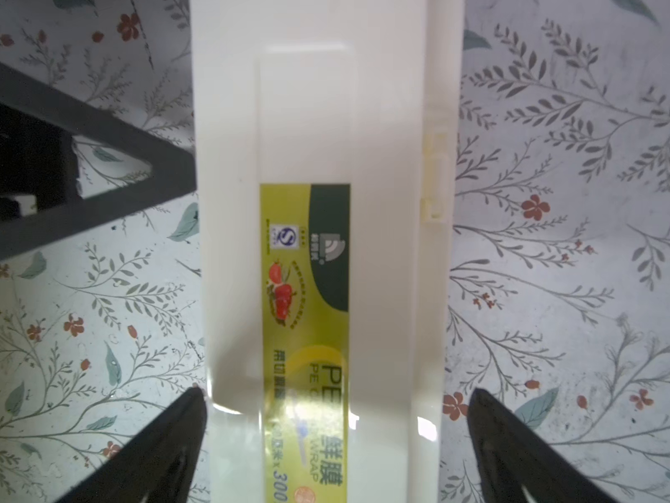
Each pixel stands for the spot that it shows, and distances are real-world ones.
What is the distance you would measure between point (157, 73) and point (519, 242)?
25.1 cm

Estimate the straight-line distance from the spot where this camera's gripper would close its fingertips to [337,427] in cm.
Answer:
0.6

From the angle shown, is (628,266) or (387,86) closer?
(387,86)

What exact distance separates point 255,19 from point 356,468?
0.135 m

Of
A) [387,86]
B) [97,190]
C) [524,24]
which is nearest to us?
[387,86]

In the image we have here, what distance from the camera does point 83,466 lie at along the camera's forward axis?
8.90 inches

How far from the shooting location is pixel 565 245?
0.545ft

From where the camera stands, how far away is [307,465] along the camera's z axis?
0.321 feet

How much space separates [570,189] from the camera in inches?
6.39

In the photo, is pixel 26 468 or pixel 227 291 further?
pixel 26 468

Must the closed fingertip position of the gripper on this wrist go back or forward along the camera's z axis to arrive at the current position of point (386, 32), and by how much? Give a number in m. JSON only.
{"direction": "back", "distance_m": 0.021}

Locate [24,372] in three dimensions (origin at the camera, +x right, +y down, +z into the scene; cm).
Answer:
(-24.4, 8.9, 22.3)

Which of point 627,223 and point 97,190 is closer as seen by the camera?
point 627,223

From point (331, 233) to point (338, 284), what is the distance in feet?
0.050

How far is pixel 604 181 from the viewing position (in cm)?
16.0

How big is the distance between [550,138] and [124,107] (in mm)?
270

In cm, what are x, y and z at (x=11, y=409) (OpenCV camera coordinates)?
(-26.0, 11.8, 22.9)

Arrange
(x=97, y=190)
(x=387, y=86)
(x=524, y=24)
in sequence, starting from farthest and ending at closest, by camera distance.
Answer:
(x=97, y=190)
(x=524, y=24)
(x=387, y=86)

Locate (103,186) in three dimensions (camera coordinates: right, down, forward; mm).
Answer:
(-163, -42, 197)

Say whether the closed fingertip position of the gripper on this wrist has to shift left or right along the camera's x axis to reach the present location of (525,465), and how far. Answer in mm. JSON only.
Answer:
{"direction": "right", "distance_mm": 45}

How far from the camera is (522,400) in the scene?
17.9 cm

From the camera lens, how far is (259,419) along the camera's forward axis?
97 millimetres

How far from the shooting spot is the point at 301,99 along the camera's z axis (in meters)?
0.082

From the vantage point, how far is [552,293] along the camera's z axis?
0.170m

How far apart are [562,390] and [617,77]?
17.3 cm

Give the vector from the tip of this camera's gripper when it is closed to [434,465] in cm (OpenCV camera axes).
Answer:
(3.5, 2.4, 0.9)

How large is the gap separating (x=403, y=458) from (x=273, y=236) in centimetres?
8.3
